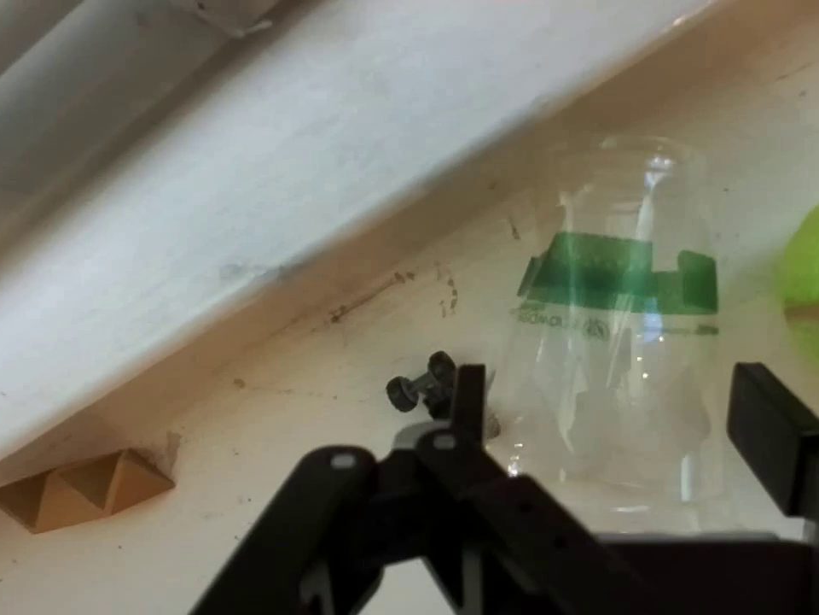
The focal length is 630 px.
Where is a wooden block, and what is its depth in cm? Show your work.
Pixel: (74, 494)
Edges: (3, 511), (158, 472)
Size in pixels = sqrt((158 - 3)**2 + (511 - 472)**2) = 160 px
Actual size ~ 6.1 cm
Distance from the camera = focal length * actual size / size in pixels = 630 * 6.1 / 160 = 24.0 cm
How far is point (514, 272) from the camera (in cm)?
22.7
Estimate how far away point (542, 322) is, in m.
0.217
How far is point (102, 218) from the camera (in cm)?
16.7
